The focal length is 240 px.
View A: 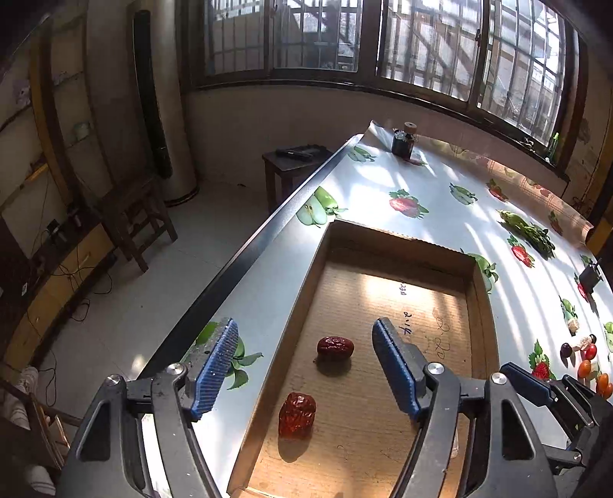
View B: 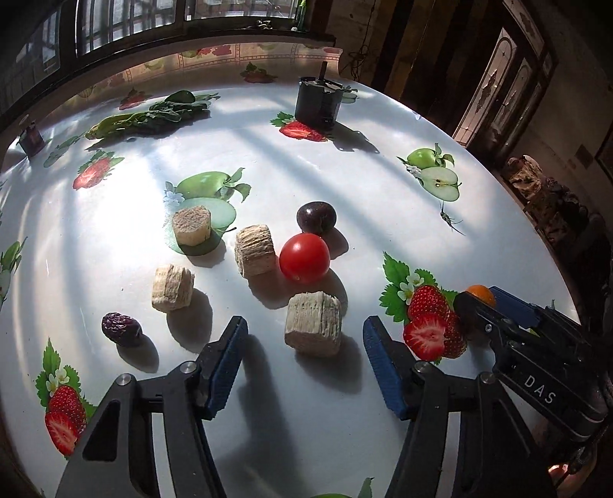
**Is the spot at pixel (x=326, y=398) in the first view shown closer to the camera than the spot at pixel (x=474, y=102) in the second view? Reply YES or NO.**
YES

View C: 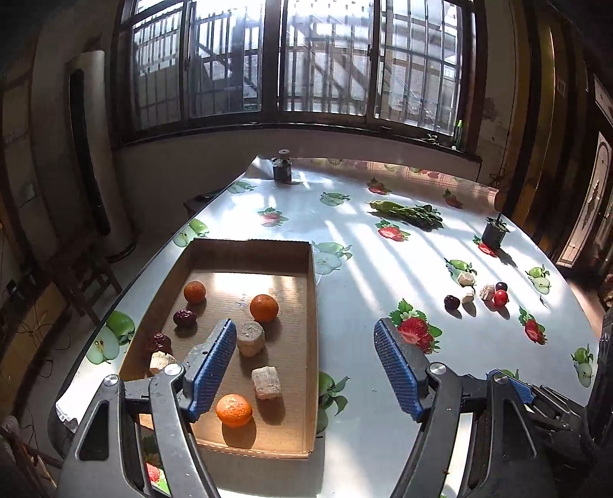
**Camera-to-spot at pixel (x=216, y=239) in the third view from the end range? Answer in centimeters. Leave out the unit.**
135.9

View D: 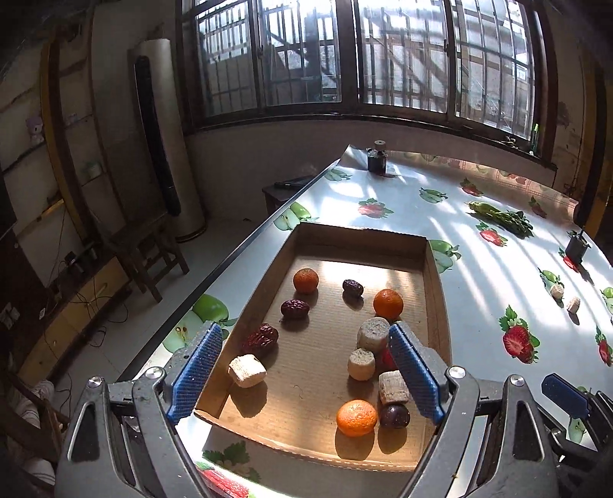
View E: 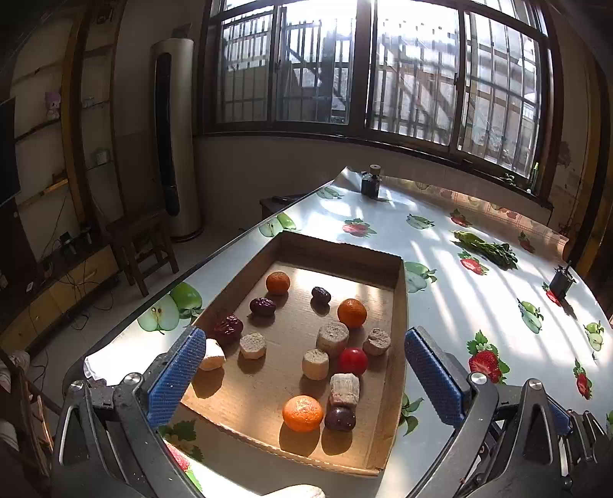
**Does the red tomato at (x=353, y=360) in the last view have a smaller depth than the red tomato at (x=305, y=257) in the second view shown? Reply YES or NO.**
NO

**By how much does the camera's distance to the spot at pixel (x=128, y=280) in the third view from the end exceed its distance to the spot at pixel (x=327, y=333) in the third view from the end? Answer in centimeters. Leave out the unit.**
103.3

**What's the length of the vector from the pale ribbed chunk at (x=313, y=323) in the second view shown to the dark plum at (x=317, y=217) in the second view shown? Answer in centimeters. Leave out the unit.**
7.5

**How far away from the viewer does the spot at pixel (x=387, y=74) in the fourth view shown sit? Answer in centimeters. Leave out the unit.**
100.0

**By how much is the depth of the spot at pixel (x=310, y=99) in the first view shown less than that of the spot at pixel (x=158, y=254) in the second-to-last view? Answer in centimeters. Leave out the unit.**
39.0

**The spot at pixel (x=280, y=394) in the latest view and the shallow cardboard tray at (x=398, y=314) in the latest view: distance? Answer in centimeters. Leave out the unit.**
16.5

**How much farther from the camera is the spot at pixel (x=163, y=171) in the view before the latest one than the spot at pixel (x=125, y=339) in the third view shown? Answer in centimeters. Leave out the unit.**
118.1

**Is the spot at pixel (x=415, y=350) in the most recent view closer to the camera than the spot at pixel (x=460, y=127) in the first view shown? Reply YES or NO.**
YES

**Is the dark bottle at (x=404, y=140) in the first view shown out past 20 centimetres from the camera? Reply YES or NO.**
YES

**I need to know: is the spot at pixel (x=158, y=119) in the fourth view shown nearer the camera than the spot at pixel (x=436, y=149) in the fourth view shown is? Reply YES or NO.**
NO

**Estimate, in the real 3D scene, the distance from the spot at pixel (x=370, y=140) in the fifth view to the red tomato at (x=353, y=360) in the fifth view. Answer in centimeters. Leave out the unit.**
139.0

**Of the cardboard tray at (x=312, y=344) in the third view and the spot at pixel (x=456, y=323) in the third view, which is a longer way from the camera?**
spot at pixel (x=456, y=323) in the third view

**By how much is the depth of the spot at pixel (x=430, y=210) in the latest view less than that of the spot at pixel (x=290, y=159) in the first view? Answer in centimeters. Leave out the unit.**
46.5

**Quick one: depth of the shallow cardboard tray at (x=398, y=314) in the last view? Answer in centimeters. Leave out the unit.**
26.5

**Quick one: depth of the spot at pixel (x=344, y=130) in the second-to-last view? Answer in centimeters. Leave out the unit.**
118.3

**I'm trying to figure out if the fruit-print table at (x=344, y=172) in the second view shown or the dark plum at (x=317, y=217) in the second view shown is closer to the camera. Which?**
dark plum

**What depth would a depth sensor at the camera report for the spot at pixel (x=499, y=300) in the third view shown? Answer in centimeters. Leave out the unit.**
29.3

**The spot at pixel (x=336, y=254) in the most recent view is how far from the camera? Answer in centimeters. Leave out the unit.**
36.3

